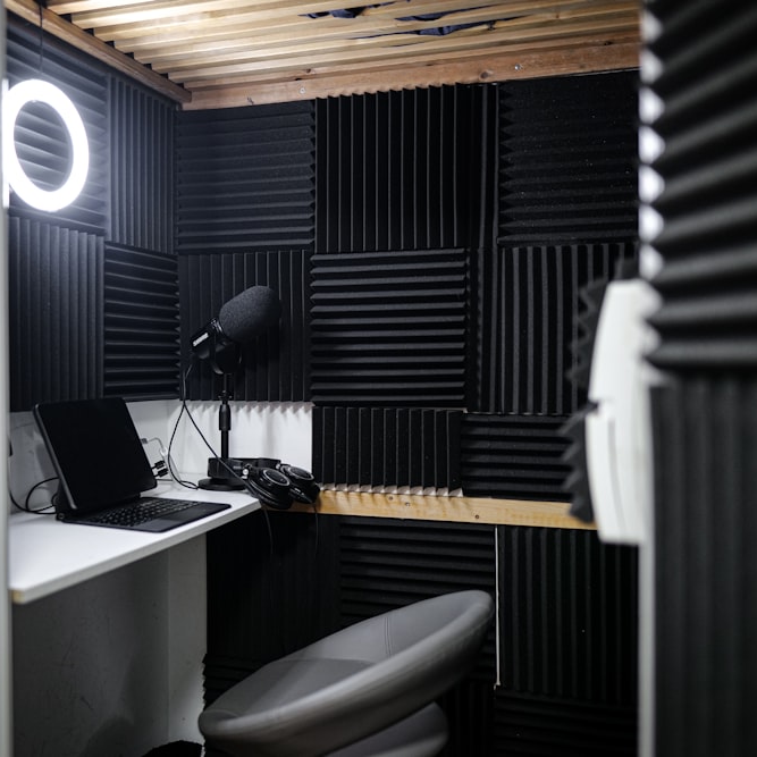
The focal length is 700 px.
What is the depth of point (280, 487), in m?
2.467
